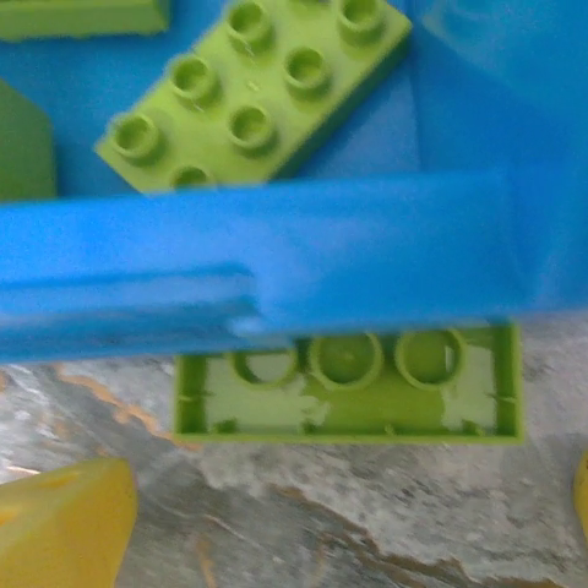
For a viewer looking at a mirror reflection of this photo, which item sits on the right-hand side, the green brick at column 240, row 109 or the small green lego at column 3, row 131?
the small green lego
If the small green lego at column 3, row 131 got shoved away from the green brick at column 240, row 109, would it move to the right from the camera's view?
no
